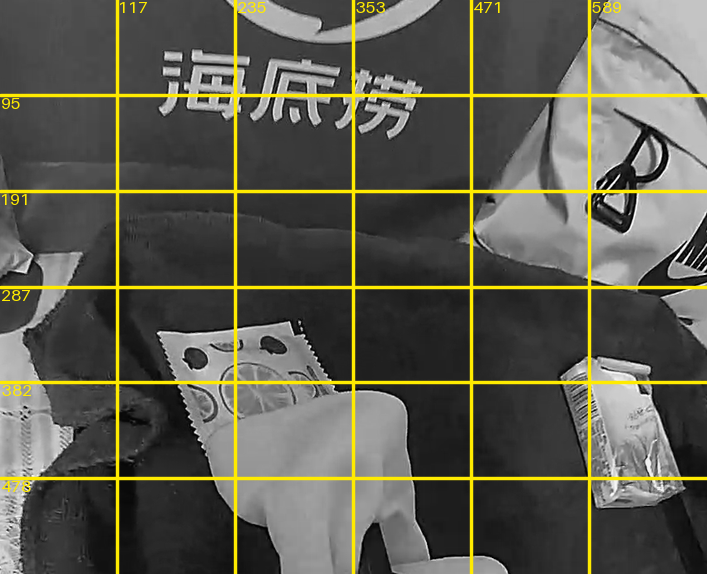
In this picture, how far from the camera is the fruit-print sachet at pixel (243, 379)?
174 mm
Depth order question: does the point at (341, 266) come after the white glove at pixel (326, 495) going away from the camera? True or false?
True
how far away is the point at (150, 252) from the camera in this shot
187 mm
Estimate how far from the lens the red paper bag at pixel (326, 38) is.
164 mm
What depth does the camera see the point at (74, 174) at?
181 mm
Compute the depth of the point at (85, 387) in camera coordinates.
132 mm
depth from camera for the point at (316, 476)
115 mm
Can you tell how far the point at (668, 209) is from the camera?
267 mm
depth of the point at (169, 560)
131 mm
